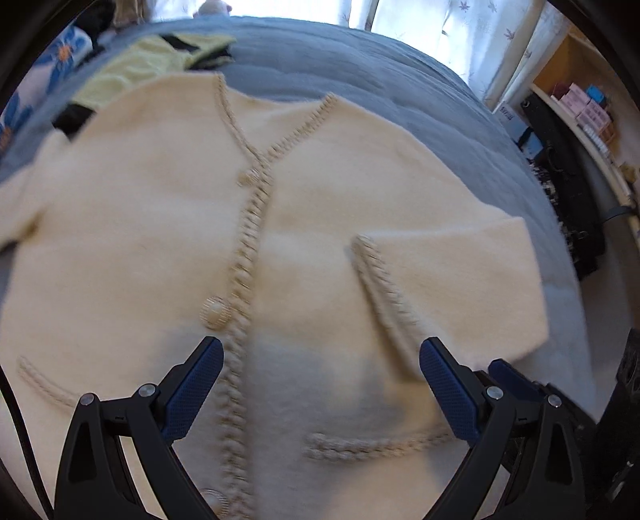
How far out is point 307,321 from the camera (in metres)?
0.17

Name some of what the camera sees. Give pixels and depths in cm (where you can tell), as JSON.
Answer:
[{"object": "blue-grey bed", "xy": [360, 72], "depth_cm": 39.8}, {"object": "pale yellow garment", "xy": [135, 67]}, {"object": "cream cardigan", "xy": [159, 239], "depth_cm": 16.4}, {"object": "button", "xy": [216, 312], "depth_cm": 15.2}]

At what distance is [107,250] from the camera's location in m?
0.15

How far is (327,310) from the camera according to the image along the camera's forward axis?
6.96 inches

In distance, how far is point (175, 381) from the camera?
0.237 feet

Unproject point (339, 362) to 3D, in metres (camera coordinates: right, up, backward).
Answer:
(0.015, -0.063, -0.162)

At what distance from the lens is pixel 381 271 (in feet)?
0.62

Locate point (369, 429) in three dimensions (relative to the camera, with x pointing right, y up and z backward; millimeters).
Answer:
(35, -110, -143)

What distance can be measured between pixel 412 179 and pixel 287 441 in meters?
0.29

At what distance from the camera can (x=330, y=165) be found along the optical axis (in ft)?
0.80

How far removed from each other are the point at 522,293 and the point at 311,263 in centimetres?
25.8

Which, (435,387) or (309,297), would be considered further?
(309,297)

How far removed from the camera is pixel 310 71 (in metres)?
0.35

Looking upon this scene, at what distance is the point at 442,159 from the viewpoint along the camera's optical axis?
0.33 metres

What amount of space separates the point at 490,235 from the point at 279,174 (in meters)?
0.26

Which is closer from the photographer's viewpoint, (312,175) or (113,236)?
(113,236)

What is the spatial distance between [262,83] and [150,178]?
0.25m

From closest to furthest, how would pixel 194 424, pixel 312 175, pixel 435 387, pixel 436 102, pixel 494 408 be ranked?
pixel 494 408
pixel 435 387
pixel 194 424
pixel 312 175
pixel 436 102
